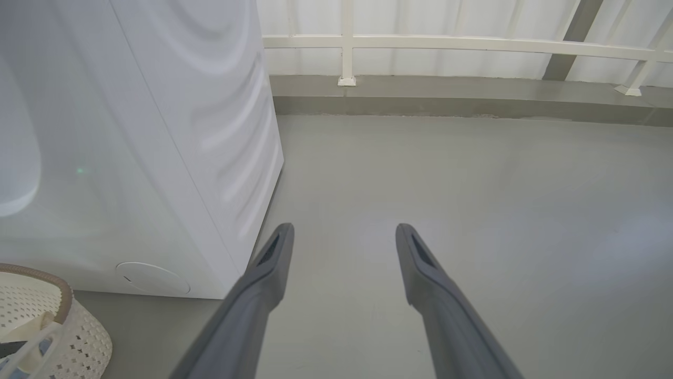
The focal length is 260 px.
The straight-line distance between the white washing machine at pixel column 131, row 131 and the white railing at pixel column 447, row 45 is 37.1 inches.
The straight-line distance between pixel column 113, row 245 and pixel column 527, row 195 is 32.3 inches.
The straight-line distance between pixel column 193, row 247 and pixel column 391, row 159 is 22.6 inches.
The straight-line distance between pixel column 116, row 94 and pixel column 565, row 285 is 26.9 inches.
